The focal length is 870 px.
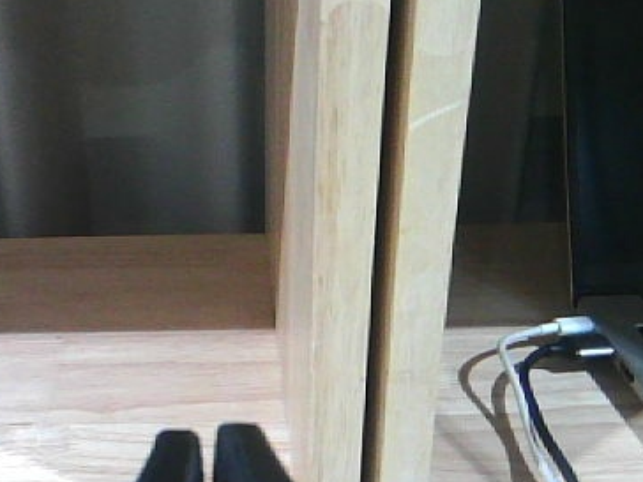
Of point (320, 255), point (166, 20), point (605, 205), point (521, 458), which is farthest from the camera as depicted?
point (166, 20)

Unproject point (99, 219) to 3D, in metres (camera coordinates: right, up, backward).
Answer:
(-0.165, 0.016, -0.641)

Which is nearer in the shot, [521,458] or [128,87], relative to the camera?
[521,458]

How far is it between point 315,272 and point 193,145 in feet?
1.27

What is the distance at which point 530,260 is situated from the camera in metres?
0.59

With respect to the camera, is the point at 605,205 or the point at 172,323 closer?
the point at 172,323

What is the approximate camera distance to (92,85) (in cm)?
60.3

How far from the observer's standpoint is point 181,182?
64.1 cm

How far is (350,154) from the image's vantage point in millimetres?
247

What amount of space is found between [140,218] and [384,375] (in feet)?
1.30

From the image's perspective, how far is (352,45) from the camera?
0.23m

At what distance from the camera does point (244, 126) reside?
0.63m

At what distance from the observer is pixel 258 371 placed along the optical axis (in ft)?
1.41

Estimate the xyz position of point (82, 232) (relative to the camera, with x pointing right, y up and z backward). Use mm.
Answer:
(-178, 7, -641)

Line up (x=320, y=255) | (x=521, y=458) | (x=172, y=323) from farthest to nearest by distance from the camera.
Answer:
(x=172, y=323) > (x=521, y=458) > (x=320, y=255)

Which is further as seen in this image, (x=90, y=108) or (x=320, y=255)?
(x=90, y=108)

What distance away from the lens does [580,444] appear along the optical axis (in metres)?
0.40

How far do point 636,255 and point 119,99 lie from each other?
0.35 m

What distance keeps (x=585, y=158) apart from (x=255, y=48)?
0.23 meters

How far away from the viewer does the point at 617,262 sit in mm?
517

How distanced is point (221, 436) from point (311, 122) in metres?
0.16

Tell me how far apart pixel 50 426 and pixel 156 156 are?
0.949 feet

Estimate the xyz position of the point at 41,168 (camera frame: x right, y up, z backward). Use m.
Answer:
(-0.203, 0.053, -0.622)
